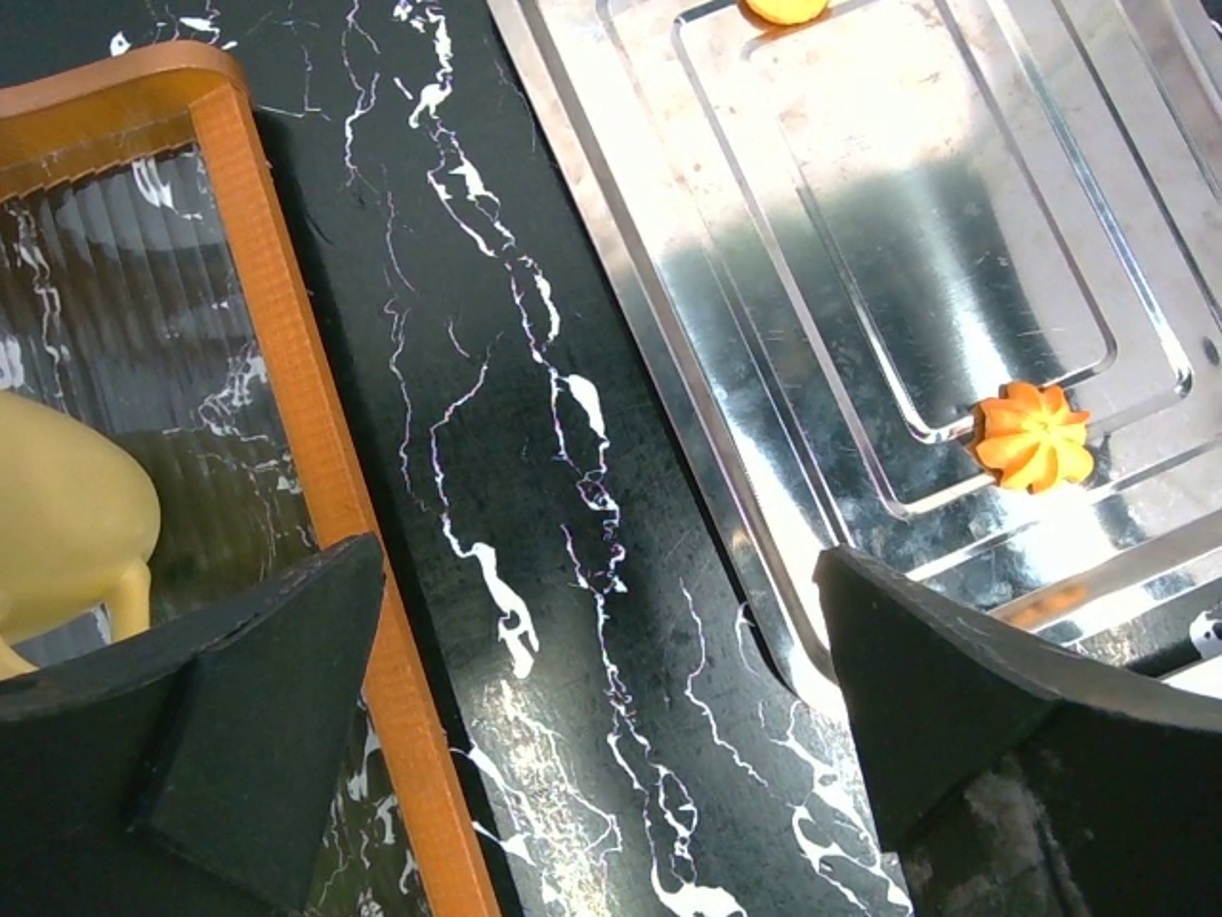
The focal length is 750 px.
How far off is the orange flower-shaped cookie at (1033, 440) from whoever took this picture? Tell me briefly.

It's about 271mm away.

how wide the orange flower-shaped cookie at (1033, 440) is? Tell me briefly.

That'd be about 38mm.

